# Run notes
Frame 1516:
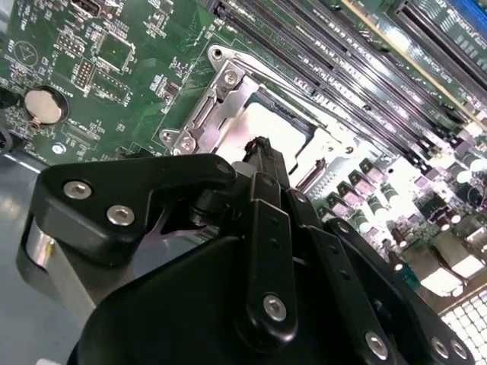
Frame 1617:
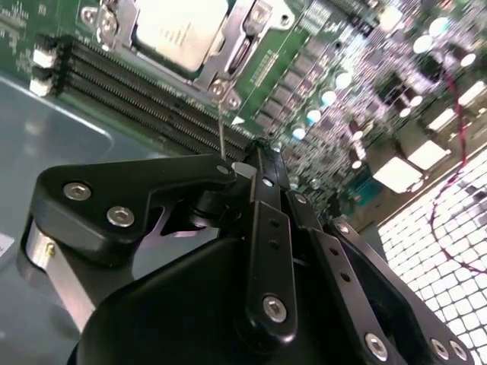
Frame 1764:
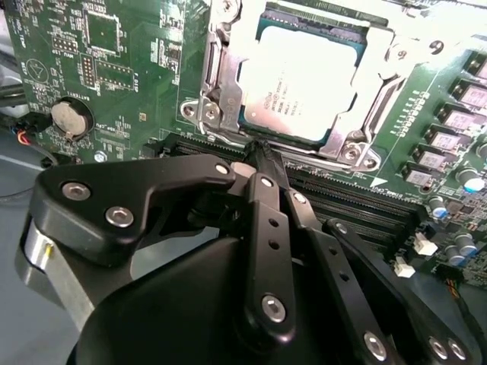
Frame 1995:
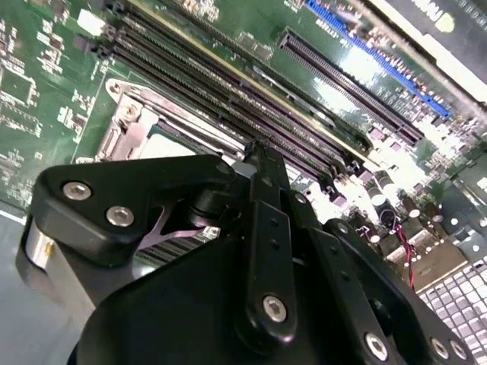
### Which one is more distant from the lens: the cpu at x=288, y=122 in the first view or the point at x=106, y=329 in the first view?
the cpu at x=288, y=122 in the first view

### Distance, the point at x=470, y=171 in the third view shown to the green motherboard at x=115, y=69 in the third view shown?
It comes to 17.9 cm.

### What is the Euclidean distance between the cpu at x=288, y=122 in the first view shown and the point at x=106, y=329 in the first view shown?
Straight line: 14.0 cm.

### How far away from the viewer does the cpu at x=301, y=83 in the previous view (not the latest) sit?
Approximately 12.8 cm.

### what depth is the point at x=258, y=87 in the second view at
Estimated at 18.5 cm.

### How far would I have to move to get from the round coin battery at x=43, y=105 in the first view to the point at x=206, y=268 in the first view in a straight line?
It comes to 15.5 cm.

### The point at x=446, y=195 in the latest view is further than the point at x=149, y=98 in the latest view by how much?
About 2.9 cm.

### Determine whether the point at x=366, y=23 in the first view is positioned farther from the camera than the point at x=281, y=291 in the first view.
yes

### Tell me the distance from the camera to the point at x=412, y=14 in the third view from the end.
Close to 15.2 cm.

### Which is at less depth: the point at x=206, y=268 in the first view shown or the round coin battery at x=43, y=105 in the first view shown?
Going with the point at x=206, y=268 in the first view shown.

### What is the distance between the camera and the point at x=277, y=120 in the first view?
16.7 cm, roughly.

